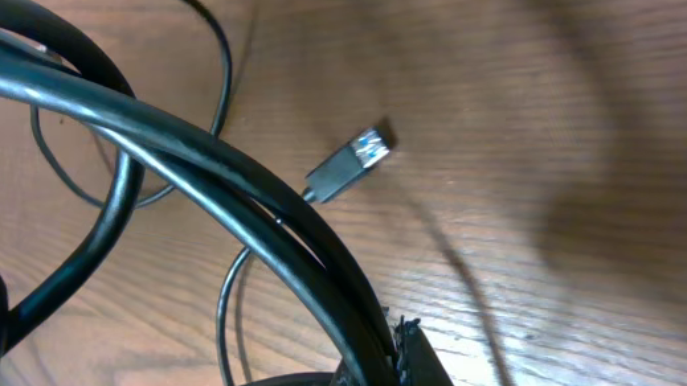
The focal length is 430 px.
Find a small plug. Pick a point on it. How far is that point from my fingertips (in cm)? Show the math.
Where the fingertips would meet: pixel (373, 371), depth ≈ 9.5 cm
Small plug: pixel (354, 164), depth ≈ 18.1 cm
Ahead = object depth - fingertip depth = 18.1 - 9.5 = 8.6 cm
Right of the fingertips ≈ -0.8 cm
Down from the fingertips ≈ -5.5 cm
Total distance = sqrt(ahead^2 + right^2 + down^2) = sqrt(8.6^2 + (-0.8)^2 + (-5.5)^2) = 10.2 cm
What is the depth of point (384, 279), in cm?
17.4
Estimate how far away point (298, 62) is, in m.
0.203
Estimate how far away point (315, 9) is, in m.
0.199
